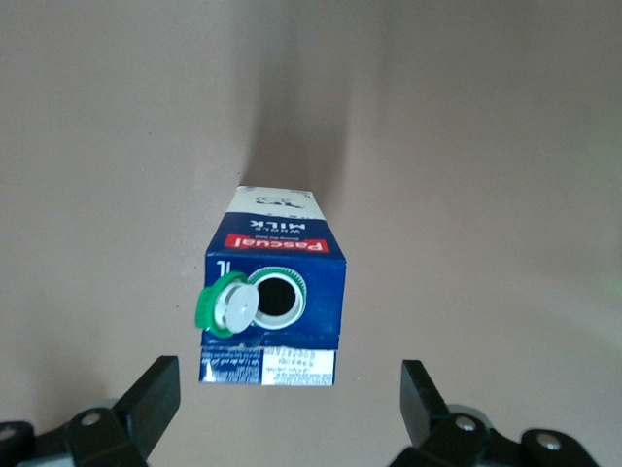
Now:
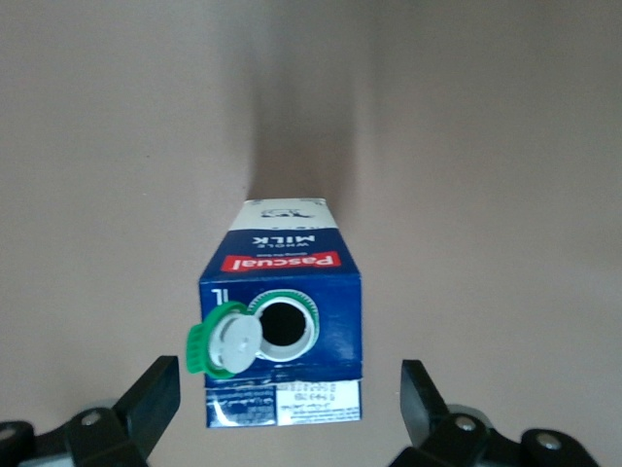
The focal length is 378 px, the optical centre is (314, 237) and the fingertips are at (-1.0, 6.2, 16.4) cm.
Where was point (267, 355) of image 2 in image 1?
[260, 322]
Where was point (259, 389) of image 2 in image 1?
[249, 352]
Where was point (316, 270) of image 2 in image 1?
[308, 254]
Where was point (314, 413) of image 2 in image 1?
[294, 375]
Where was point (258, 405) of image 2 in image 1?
[246, 365]
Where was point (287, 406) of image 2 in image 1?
[271, 368]
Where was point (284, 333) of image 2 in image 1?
[276, 304]
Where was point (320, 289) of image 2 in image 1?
[310, 270]
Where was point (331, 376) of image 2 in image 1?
[312, 345]
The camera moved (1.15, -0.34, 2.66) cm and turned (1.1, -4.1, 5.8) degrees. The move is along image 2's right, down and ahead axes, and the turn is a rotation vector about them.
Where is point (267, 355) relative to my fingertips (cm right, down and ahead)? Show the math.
Same point in image 1: (260, 322)
Lens distortion: small
Corrected for the turn = (260, 322) rotated by (-1.1, 4.1, -5.8) degrees = (296, 333)
Shift in x = 296 - 267 = 29 px
Pixels from centre = 296 - 314 = -18 px
Depth = (focal length * move right - pixels from centre * move ahead) / shift = (378 * 1.15 - (-18) * 2.66) / 29 = (434.7 - (-47.88)) / 29 = 482.58 / 29 = 16.6 cm
Right of the camera = (x - centre x) * depth / focal length = (267 - 314) * 16.6 / 378 = -2.1 cm
Down from the camera = (y - centre y) * depth / focal length = (355 - 237) * 16.6 / 378 = 5.2 cm
From the fingertips = (right, down, depth) - fingertips = (-2.1, 5.2, 16.6) - (-1.0, 6.2, 16.4) = (-1.1, -1.0, 0.2) cm
Between the fingers? yes
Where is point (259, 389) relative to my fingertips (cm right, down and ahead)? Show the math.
Same point in image 1: (249, 352)
Lens distortion: small
Corrected for the turn = (249, 352) rotated by (-1.1, 4.1, -5.8) degrees = (288, 364)
Shift in x = 288 - 259 = 29 px
Pixels from centre = 288 - 314 = -26 px
Depth = (focal length * move right - pixels from centre * move ahead) / shift = (378 * 1.15 - (-26) * 2.66) / 29 = (434.7 - (-69.16)) / 29 = 503.86 / 29 = 17.4 cm
Right of the camera = (x - centre x) * depth / focal length = (259 - 314) * 17.4 / 378 = -2.5 cm
Down from the camera = (y - centre y) * depth / focal length = (389 - 237) * 17.4 / 378 = 7.0 cm
From the fingertips = (right, down, depth) - fingertips = (-2.5, 7.0, 17.4) - (-1.0, 6.2, 16.4) = (-1.5, 0.8, 1.0) cm
Between the fingers? maybe
